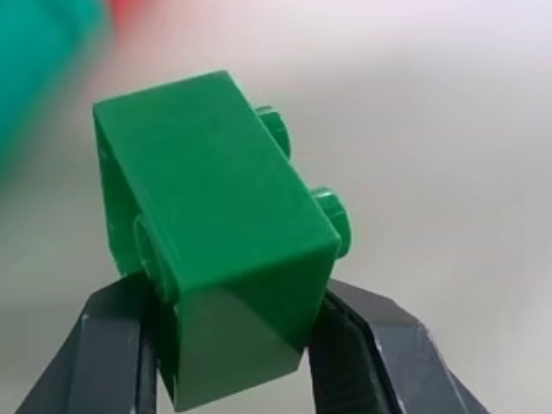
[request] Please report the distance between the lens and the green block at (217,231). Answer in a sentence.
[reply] The camera is 8.1 cm from the green block at (217,231).
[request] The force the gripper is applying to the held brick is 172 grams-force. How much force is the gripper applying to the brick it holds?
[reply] 172 grams-force
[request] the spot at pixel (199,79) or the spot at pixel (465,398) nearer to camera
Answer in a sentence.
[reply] It looks like the spot at pixel (465,398) is nearer.
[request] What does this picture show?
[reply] A green toy building brick with round studs is held between two dark gripper fingers above a pale surface.
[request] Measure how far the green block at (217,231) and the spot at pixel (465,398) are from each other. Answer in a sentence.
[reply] The distance is about 3.2 cm.
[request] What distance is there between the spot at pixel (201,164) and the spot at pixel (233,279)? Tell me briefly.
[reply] Straight line: 1.8 cm.
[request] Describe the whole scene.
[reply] A shiny green toy brick is gripped between two dark fingers, with its round studs facing to the right. The background is a pale, out-of-focus surface. In the upper left corner there are blurry patches of teal and red.
